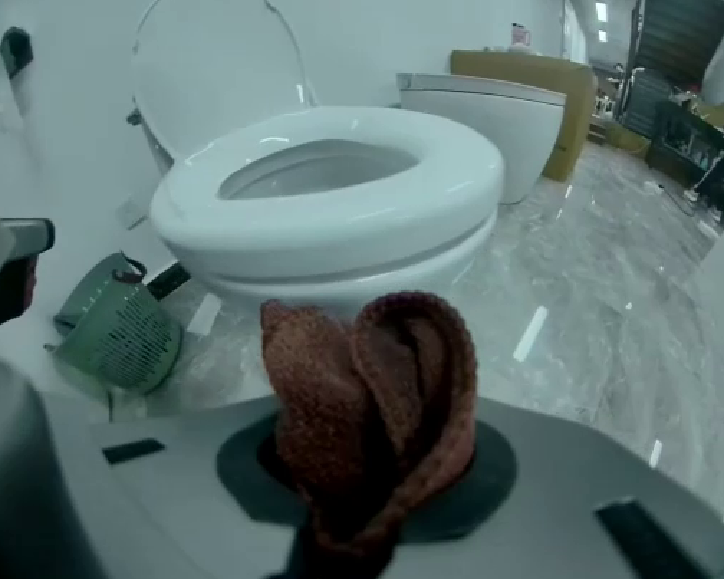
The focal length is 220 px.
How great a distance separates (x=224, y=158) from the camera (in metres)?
0.289

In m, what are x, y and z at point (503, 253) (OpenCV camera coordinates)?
(0.460, -0.112, 0.623)

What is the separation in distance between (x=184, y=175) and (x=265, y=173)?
0.472ft

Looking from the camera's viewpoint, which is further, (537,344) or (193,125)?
(537,344)

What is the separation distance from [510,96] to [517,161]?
23.6cm

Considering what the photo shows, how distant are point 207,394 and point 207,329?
0.695 feet

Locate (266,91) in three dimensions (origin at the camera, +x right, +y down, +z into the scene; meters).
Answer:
(-0.207, -0.414, 0.333)

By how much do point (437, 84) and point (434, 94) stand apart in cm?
4.3

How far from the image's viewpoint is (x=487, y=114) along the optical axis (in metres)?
0.554

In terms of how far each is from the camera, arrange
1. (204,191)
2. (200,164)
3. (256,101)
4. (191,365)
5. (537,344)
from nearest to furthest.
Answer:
(204,191) → (200,164) → (256,101) → (537,344) → (191,365)

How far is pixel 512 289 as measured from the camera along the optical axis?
53.8 cm

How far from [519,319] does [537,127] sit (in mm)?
643

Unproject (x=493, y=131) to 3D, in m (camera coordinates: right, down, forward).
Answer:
(0.470, -0.561, 0.587)

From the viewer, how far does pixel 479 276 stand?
1.910ft

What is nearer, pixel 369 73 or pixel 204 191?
pixel 204 191

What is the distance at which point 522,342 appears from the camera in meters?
0.446

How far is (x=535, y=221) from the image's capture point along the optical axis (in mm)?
698

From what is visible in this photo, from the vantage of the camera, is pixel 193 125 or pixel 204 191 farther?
pixel 193 125

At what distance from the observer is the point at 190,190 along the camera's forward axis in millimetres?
206

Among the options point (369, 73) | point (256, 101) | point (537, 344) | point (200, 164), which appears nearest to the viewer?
point (200, 164)

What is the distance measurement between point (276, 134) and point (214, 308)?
1.929 ft

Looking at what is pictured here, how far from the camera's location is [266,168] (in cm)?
34.0

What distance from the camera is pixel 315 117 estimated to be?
1.105ft
